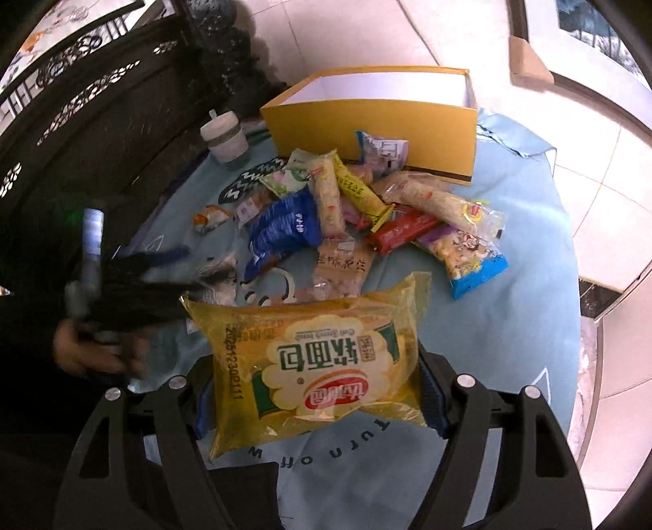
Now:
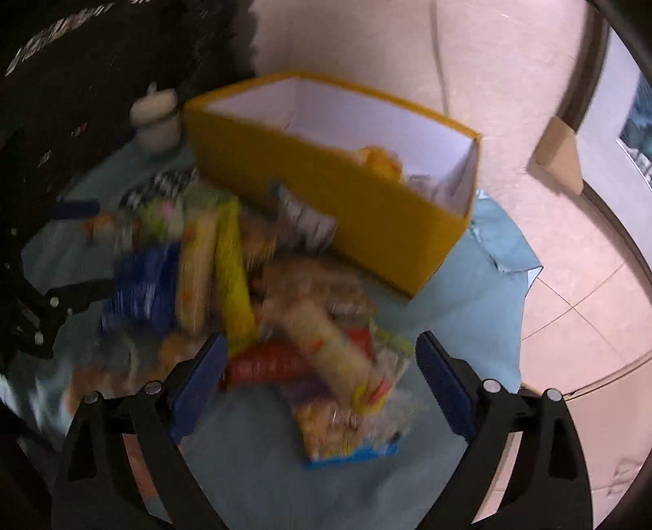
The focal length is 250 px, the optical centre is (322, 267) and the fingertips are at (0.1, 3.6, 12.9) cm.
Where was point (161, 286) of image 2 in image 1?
[304, 214]
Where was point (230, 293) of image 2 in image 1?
[361, 193]
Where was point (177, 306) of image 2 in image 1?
[322, 222]
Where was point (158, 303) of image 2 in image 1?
[308, 223]
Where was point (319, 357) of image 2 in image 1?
[432, 203]
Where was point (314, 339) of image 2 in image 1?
[425, 193]
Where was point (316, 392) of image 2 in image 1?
[439, 233]
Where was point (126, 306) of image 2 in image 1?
[279, 233]
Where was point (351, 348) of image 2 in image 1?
[448, 193]
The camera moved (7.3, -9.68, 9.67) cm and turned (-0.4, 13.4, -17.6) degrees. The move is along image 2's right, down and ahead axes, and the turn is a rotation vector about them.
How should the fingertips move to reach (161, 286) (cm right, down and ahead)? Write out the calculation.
In image 1: (304, 214)
Lens distortion: too large to triangulate
Depth by eye: about 18.1 cm
Right of the camera: about -13.8 cm
Down from the camera: about 1.7 cm
From the fingertips = (right, down, depth) - fingertips = (-13.8, 1.7, 18.1) - (0.1, 3.6, 12.9) = (-13.9, -1.9, 5.2) cm
If I closed now, would that point be between the fingertips? no
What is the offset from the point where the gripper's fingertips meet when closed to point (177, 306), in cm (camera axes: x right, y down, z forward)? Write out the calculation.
In image 1: (322, 222)
Lens distortion: too large to triangulate
Depth by eye: about 18.1 cm
Right of the camera: about -12.1 cm
Down from the camera: about 3.3 cm
From the fingertips = (right, down, depth) - fingertips = (-12.1, 3.3, 18.1) - (0.1, 3.6, 12.9) = (-12.2, -0.3, 5.2) cm
If I closed now, would that point be between the fingertips? no
